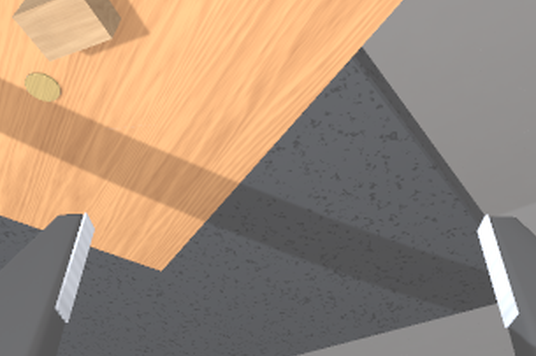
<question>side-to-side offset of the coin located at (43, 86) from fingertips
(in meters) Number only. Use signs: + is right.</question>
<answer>-0.159</answer>
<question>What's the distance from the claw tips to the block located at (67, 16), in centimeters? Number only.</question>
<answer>22.1</answer>
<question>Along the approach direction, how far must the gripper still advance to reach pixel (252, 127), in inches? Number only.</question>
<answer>7.6</answer>
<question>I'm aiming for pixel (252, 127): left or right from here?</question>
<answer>left</answer>
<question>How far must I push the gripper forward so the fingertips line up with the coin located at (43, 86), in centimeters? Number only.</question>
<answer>19.6</answer>
